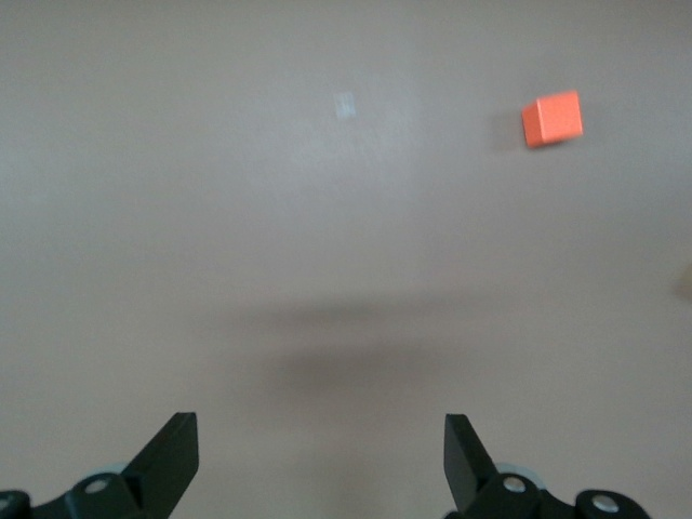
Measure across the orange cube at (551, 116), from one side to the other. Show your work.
Physical span ≈ 5.4 cm
Edges: (547, 97), (557, 141)
Apparent span = √((557 - 547)² + (141 - 97)²) = 45 px
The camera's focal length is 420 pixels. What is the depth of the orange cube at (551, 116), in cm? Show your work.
Distance = focal length · physical span / apparent span = 420 · 5.4 / 45 = 50.4 cm
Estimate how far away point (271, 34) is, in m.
0.529
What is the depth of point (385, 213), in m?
0.558
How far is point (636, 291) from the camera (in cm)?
57.0
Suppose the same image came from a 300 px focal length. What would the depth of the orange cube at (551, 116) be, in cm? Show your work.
Distance = focal length · physical span / apparent span = 300 · 5.4 / 45 = 36.0 cm
